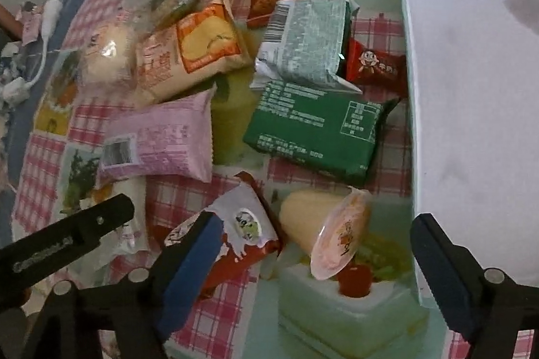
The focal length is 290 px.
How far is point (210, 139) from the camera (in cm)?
17.4
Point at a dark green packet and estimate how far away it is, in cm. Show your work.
Location: (325, 131)
Edges: (260, 100), (377, 143)
Size in the image = sqrt((377 - 260)^2 + (143 - 100)^2) = 125 px
True size ≈ 6.8 cm
Depth = focal length * true size / size in the image = 290 * 6.8 / 125 = 15.8 cm
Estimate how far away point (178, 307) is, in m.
0.066
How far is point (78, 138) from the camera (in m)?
0.229
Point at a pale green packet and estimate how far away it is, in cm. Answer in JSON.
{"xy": [304, 45], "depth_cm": 16.7}
